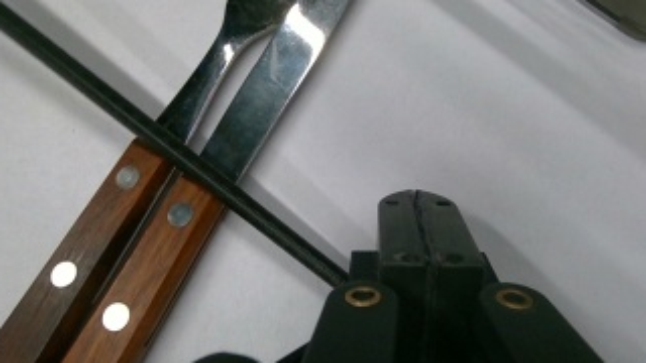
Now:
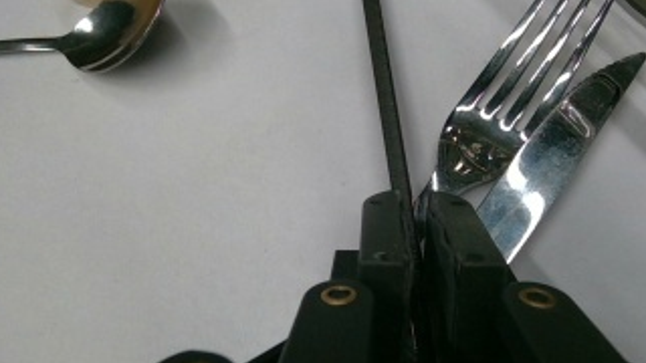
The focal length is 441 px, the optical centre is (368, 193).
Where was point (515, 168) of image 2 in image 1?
[295, 11]
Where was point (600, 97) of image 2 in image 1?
out of view
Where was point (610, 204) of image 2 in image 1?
[384, 31]
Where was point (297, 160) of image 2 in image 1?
[95, 43]
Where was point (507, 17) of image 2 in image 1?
out of view
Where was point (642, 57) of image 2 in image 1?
out of view
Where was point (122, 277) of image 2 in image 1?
out of view
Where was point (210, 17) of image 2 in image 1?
out of view
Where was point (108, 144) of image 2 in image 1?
out of view
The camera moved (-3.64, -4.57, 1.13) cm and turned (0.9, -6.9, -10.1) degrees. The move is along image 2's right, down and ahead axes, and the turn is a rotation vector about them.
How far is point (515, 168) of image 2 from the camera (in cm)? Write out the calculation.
Match in image 1: (295, 11)
Lens distortion: small
Without the rotation = (295, 11) rotated by (-0.9, 6.9, 10.1) degrees = (381, 15)
Shift in y = 15 - 168 = -153 px
Pixels from centre = 15 - 193 = -178 px
Depth = (focal length * move down - pixels from centre * move ahead) / shift = (441 * (-4.57) - (-178) * 1.13) / (-153) = (-2015.37 - (-201.14)) / (-153) = -1814.23 / (-153) = 11.9 cm
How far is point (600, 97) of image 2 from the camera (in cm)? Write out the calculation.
Match in image 1: out of view, so can't triangulate
Depth ~ 12.3 cm
